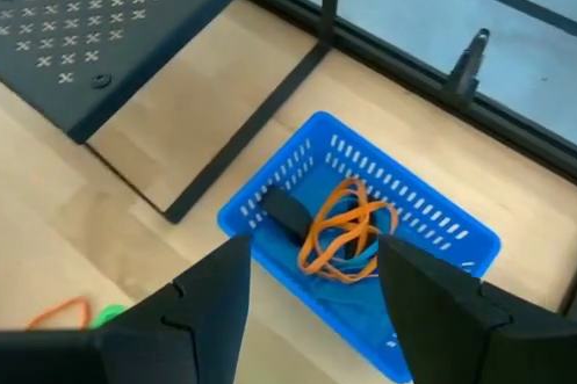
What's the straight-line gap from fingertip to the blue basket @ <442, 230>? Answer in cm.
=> 19.0 cm
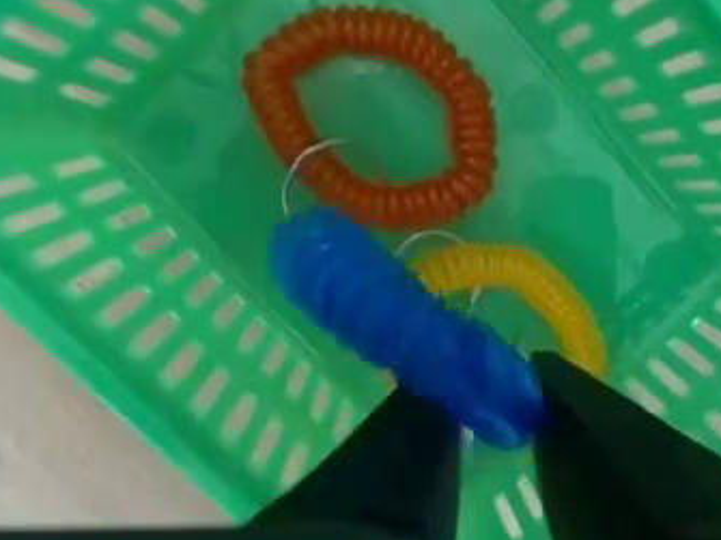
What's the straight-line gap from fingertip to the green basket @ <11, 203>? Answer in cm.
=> 8.6 cm
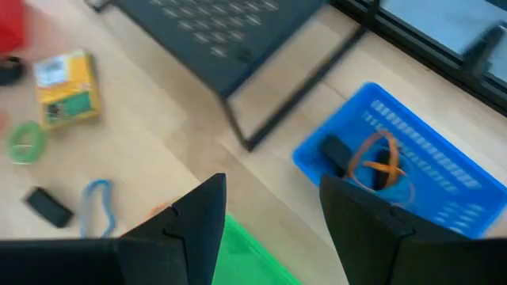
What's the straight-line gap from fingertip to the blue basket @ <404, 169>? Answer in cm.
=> 21.3 cm
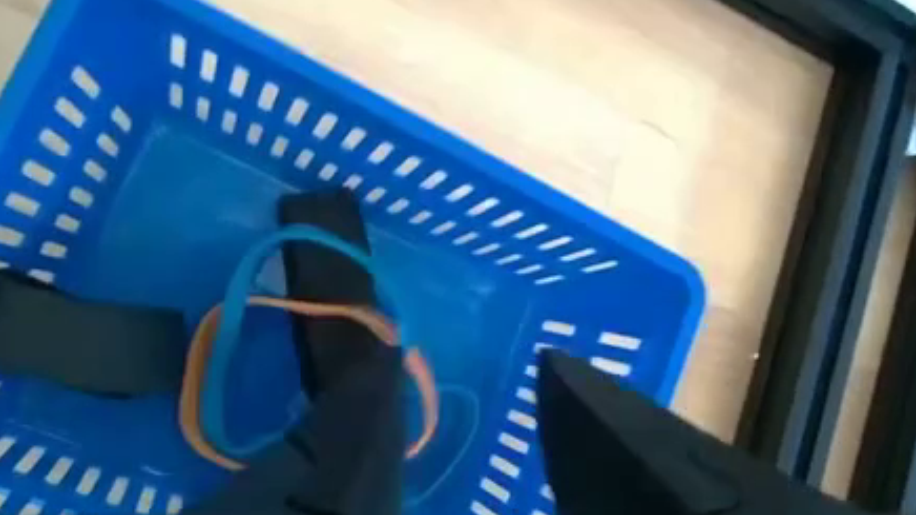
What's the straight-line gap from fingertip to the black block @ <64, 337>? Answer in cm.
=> 8.8 cm
